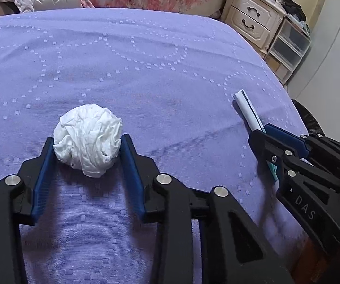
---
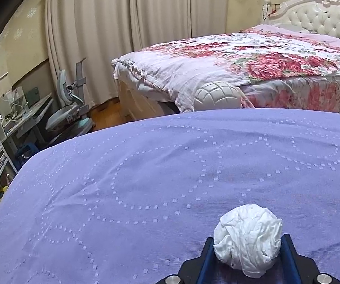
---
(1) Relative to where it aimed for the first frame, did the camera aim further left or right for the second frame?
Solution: left
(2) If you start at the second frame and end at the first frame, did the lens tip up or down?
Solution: down
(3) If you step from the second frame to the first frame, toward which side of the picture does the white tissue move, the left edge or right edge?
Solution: left edge
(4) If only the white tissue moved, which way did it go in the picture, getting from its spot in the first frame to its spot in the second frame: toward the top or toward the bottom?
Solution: toward the bottom
